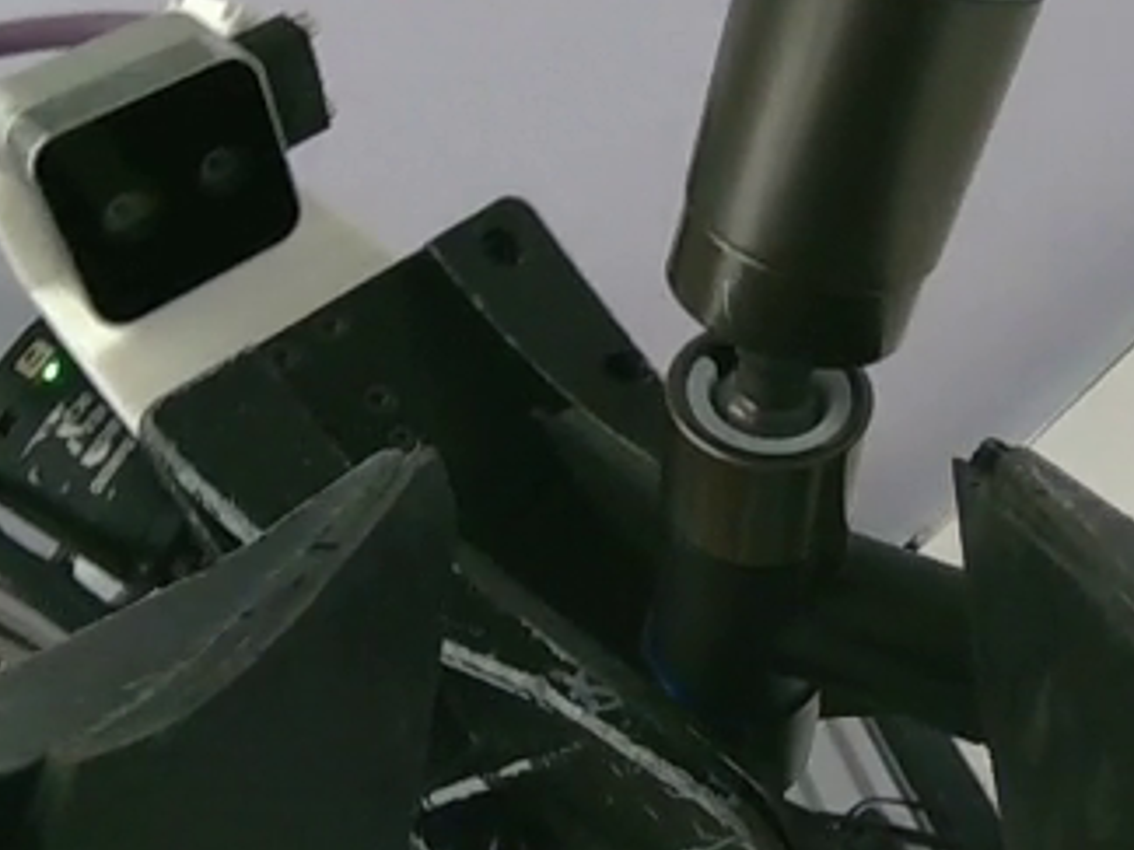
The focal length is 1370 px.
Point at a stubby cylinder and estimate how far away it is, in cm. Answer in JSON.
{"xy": [880, 26], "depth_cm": 12.8}
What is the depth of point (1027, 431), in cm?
82.1
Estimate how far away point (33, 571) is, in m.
0.280
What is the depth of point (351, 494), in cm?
12.4
